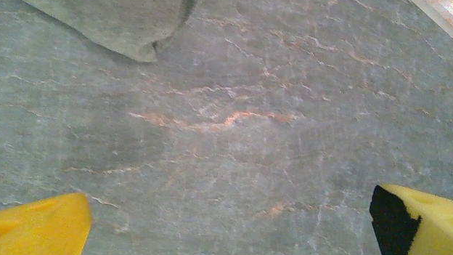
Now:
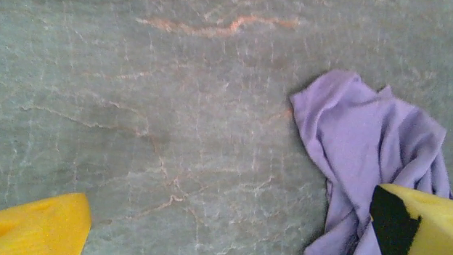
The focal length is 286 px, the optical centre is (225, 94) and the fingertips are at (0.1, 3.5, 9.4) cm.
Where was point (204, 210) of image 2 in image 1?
out of view
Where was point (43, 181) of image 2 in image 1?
out of view
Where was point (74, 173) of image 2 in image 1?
out of view
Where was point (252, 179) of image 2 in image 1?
out of view
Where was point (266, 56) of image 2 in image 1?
[258, 151]
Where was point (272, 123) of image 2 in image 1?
[256, 220]
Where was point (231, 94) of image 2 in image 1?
[218, 190]
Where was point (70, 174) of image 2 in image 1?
out of view
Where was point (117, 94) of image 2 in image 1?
[101, 190]
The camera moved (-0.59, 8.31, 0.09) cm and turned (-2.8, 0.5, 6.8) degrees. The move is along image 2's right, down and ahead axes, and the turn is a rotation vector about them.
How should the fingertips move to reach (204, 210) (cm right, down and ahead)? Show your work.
Match in image 1: out of view, so can't triangulate
Depth: about 27.4 cm
Right of the camera = (x - centre x) * depth / focal length = (204 - 225) * 27.4 / 286 = -2.0 cm
Down from the camera = (y - centre y) * depth / focal length = (210 - 94) * 27.4 / 286 = 11.1 cm
From the fingertips = (right, down, depth) - fingertips = (-2.0, 11.1, 27.4) - (0.1, 3.5, 9.4) = (-2.1, 7.6, 18.0) cm
Between the fingers? no
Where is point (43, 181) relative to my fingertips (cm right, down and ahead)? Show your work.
Match in image 1: out of view, so can't triangulate
Depth: about 22.5 cm
Right of the camera = (x - centre x) * depth / focal length = (43 - 225) * 22.5 / 286 = -14.3 cm
Down from the camera = (y - centre y) * depth / focal length = (181 - 94) * 22.5 / 286 = 6.8 cm
From the fingertips = (right, down, depth) - fingertips = (-14.3, 6.8, 22.5) - (0.1, 3.5, 9.4) = (-14.4, 3.3, 13.1) cm
Between the fingers? no
